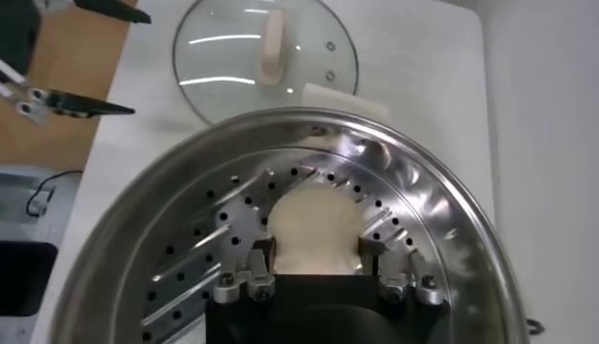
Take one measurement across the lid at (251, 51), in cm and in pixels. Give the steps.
True size ≈ 28.1 cm
Edges: (174, 68), (346, 32)
Apparent size = √((346 − 174)² + (68 − 32)²) = 176 px
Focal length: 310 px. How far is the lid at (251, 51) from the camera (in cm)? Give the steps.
Depth = focal length × true size / apparent size = 310 × 28.1 / 176 = 49.5 cm
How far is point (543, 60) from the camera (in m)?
0.45
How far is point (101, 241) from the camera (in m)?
0.18
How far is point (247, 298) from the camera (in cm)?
14.0
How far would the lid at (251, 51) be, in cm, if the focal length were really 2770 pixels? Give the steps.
Depth = focal length × true size / apparent size = 2770 × 28.1 / 176 = 442.3 cm
